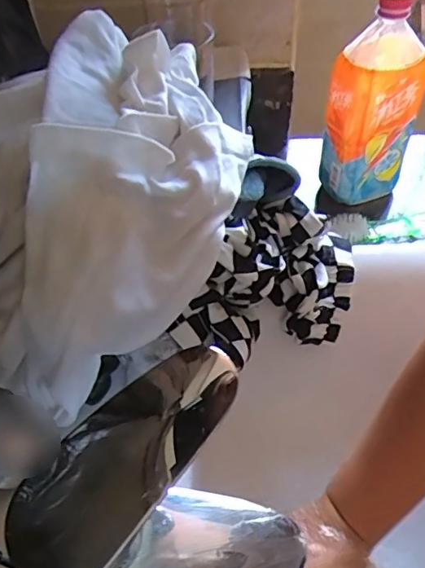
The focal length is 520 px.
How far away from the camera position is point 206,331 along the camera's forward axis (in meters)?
0.385

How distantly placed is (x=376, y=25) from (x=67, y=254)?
426 millimetres

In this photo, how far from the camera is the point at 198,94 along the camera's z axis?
0.345m

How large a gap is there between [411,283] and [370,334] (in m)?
0.054

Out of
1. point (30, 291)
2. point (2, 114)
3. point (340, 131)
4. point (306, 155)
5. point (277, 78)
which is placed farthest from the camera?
point (306, 155)

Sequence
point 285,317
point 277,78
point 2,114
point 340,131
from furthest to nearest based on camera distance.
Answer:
point 277,78 → point 340,131 → point 285,317 → point 2,114

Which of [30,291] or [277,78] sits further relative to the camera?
[277,78]

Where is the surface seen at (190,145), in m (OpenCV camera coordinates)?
(-0.013, -0.082, 0.323)

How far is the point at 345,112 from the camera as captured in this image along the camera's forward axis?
585 millimetres

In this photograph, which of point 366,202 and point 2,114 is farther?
point 366,202

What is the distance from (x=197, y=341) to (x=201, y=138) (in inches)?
5.44

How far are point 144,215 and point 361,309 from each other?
0.717ft

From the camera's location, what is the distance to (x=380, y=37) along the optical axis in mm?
542

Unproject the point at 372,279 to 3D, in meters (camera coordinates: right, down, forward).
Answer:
(0.132, -0.003, 0.436)

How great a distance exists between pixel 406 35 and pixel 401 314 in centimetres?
28.7

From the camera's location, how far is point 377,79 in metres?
0.545

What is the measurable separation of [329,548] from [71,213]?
0.262m

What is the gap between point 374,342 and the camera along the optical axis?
437 mm

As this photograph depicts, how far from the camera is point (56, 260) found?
0.910 feet

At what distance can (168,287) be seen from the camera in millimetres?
304

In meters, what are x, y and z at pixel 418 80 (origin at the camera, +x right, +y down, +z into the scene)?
(0.214, -0.210, 0.567)

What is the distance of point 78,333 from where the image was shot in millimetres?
282
